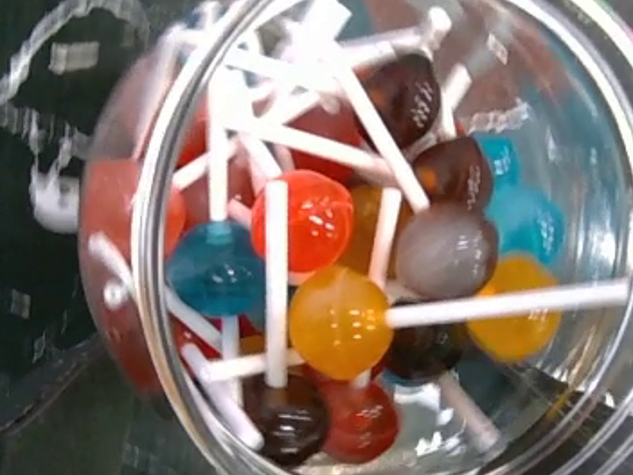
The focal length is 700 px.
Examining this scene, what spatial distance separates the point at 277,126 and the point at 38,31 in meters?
0.102

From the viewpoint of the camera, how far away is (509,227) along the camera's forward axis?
0.331 feet

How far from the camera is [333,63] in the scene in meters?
0.096

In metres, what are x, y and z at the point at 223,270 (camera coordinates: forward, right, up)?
(0.091, -0.012, -0.004)

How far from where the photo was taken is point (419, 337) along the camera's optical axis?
0.095m

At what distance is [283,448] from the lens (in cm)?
9.3

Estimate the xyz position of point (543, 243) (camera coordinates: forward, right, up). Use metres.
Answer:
(0.101, 0.033, -0.001)

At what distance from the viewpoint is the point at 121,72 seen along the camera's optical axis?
176 mm

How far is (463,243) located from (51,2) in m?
0.129

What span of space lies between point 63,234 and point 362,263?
0.105 meters

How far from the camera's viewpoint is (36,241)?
0.173 metres

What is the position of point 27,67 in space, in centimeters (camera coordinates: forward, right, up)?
(17.0, -7.0, 4.1)

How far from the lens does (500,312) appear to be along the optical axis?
92 mm

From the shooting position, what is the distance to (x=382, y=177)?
0.097 metres

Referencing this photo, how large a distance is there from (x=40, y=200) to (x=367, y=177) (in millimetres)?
107

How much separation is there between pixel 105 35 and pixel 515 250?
122mm

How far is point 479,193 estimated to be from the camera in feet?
0.319
